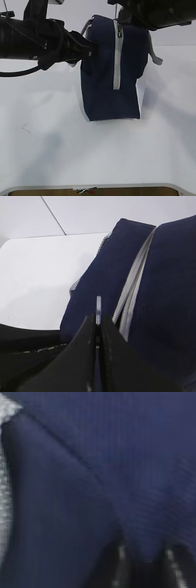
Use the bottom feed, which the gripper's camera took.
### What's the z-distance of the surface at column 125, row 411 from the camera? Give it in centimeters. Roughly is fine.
11 centimeters

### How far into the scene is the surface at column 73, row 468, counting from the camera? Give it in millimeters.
108 millimeters

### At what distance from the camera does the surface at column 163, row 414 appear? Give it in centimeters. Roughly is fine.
12 centimeters

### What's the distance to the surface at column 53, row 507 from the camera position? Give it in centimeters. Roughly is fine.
12 centimeters

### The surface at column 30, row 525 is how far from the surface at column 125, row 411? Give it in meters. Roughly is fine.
0.04 meters

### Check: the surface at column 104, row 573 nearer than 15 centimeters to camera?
Yes

